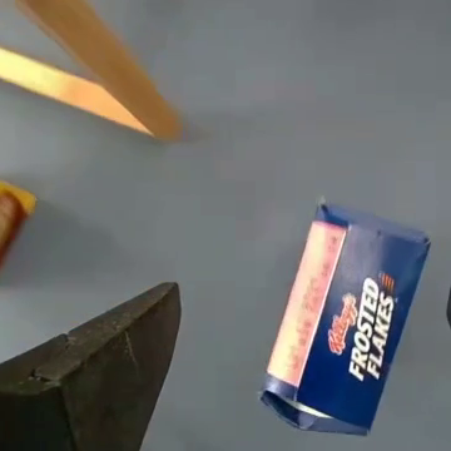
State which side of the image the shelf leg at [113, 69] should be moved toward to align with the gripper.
Right.

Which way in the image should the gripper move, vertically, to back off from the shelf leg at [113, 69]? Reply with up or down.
Down.

